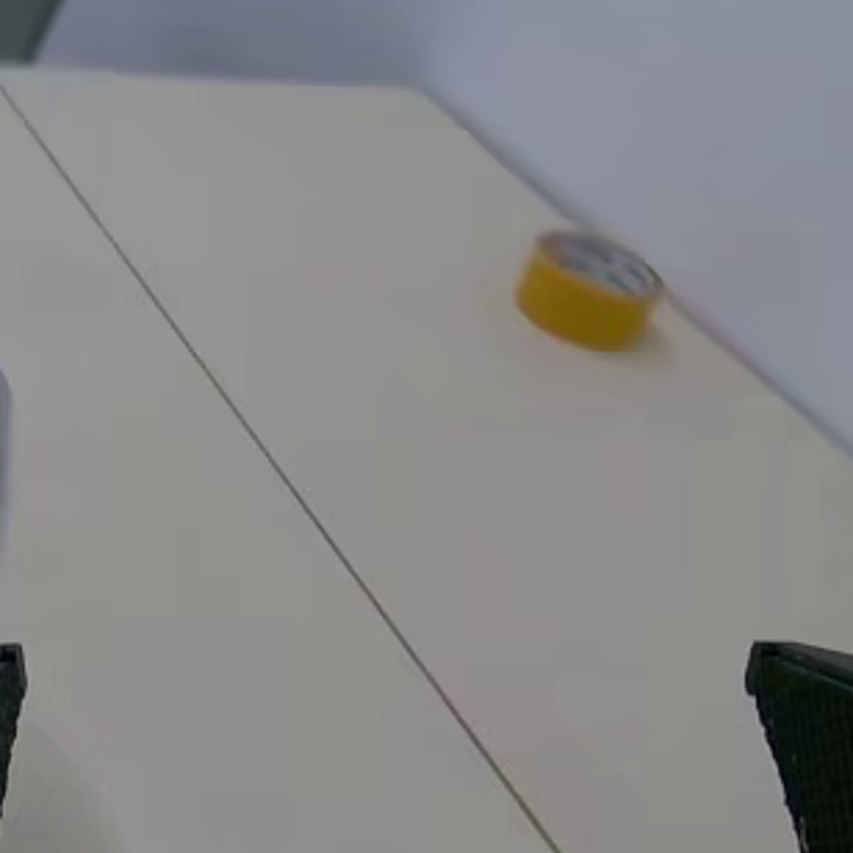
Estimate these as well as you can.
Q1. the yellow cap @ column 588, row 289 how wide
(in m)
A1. Something like 0.075m.

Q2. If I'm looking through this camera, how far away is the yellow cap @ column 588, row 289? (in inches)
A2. The yellow cap @ column 588, row 289 sits about 25.1in away.

